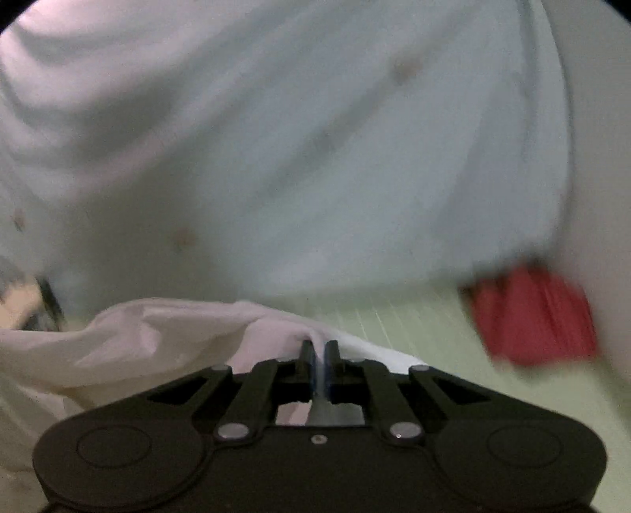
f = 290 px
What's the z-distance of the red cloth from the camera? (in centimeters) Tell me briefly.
The camera is 43.7 centimeters from the red cloth.
